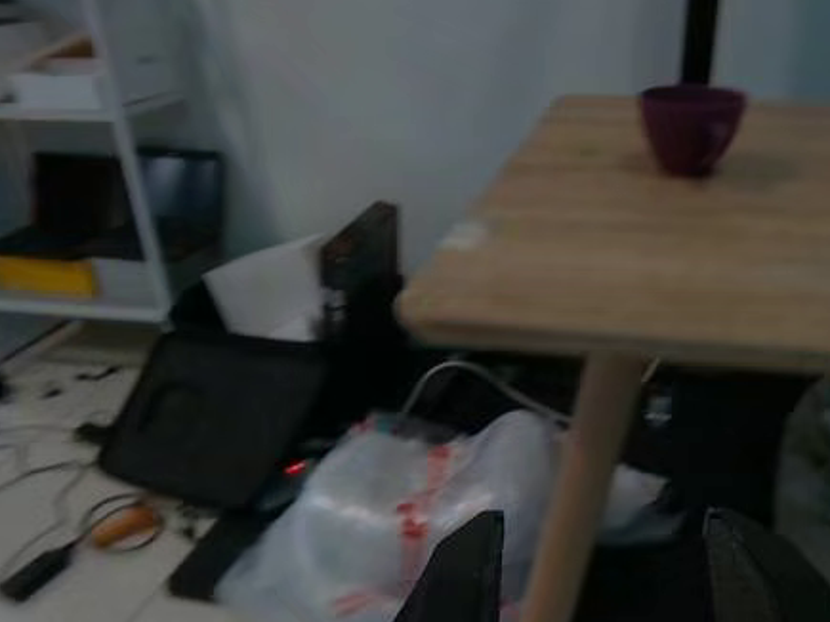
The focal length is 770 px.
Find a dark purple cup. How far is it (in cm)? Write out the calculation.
Location: (695, 136)
Edge pixels: (645, 130), (737, 130)
Apparent size = 737 - 645 = 92 px
Actual size ≈ 7.5 cm
Distance from the camera = focal length * actual size / apparent size = 770 * 7.5 / 92 = 62.8 cm
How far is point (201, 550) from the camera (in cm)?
130.0
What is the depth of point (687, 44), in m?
1.180
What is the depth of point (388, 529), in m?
1.037
